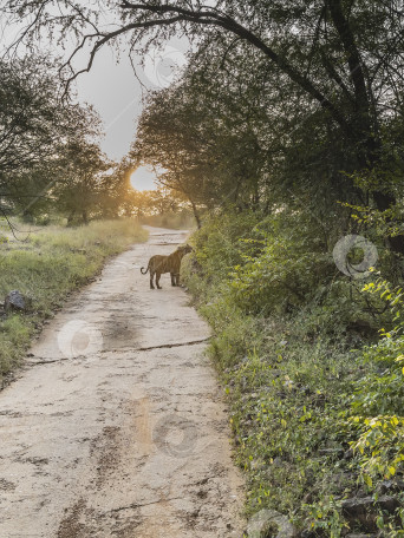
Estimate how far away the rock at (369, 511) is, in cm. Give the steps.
Edges: (340, 508), (400, 503)
Real span ≈ 39.3 cm
Span in the image = √((400 - 340)² + (508 - 503)²) = 60 px
Focal length ≈ 510 px
Depth = focal length · real span / span in the image = 510 · 39.3 / 60 = 334.1 cm
